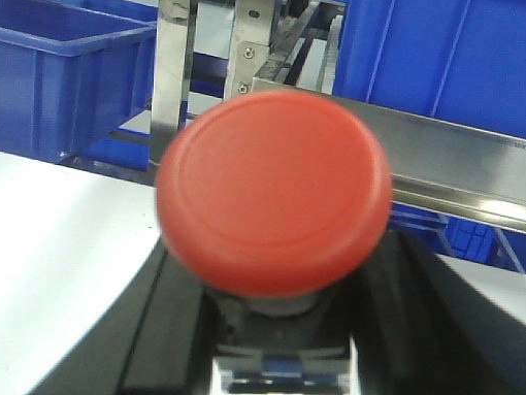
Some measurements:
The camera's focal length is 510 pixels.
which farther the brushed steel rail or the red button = The brushed steel rail
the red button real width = 0.036 m
